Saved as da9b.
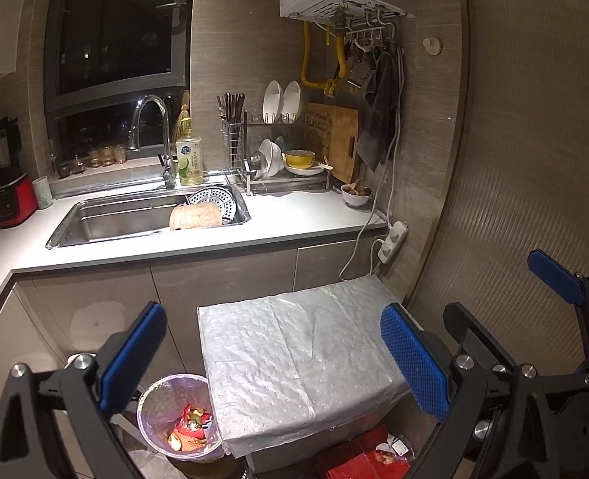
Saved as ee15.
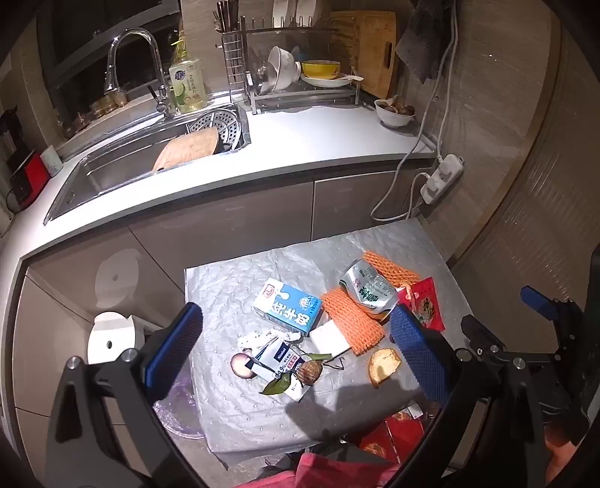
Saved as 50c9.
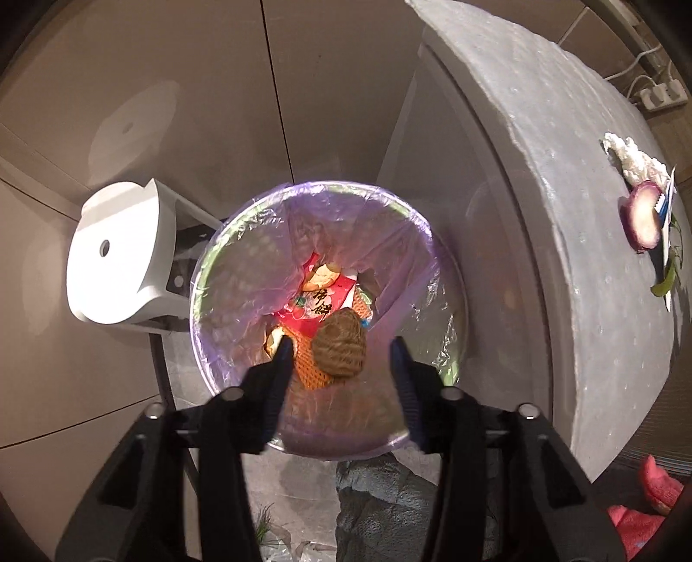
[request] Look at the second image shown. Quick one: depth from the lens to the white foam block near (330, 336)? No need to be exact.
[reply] around 0.37 metres
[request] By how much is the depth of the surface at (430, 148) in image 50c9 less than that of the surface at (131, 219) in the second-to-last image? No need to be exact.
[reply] 0.19 metres
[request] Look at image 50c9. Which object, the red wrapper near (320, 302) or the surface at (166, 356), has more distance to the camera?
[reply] the surface at (166, 356)
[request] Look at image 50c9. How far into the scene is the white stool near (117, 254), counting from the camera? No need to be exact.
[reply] around 0.34 metres
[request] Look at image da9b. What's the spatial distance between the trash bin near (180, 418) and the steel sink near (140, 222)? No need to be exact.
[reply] around 0.82 metres
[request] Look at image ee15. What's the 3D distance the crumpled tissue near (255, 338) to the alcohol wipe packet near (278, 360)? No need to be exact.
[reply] around 0.06 metres
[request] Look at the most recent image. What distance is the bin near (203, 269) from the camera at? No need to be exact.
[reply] around 0.23 metres
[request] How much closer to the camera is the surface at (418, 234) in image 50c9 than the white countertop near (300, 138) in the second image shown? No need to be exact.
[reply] 0.26 metres
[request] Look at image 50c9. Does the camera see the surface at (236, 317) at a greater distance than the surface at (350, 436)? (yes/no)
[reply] yes
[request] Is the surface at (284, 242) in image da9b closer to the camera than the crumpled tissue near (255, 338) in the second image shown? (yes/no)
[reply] no
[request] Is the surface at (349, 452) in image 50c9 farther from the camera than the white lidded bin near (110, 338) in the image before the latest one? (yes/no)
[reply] no
